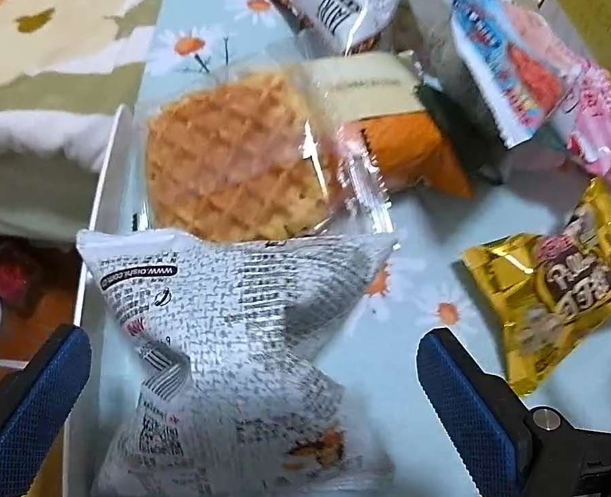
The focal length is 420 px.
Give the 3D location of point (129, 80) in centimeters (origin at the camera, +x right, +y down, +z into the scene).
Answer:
(-20.1, -19.3, 42.5)

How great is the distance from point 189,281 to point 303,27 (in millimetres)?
219

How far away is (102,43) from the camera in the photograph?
448mm

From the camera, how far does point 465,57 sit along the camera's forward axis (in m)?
0.17

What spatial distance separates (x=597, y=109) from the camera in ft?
0.75

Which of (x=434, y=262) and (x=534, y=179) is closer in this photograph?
(x=434, y=262)

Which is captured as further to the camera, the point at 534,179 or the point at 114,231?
the point at 534,179

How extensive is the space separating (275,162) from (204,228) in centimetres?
4.0

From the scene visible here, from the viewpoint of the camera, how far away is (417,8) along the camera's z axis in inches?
7.58

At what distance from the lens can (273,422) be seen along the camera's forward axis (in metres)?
0.12

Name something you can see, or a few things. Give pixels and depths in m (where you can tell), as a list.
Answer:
- gold snack packet (561, 301): 0.187 m
- clear-wrapped dark snack (343, 1)
- orange pack (412, 152): 0.190 m
- silver printed snack bag (235, 369): 0.112 m
- wrapped waffle (235, 152): 0.165 m
- daisy-patterned table (426, 288): 0.213 m

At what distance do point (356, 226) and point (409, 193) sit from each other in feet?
0.28

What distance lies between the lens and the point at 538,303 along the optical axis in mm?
193

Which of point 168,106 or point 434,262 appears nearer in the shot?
point 168,106

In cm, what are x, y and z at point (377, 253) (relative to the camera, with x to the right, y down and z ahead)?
(2.3, 0.2, 13.4)

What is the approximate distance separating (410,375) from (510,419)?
122mm

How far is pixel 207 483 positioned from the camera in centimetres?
12.5

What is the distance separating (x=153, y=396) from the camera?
0.11 m
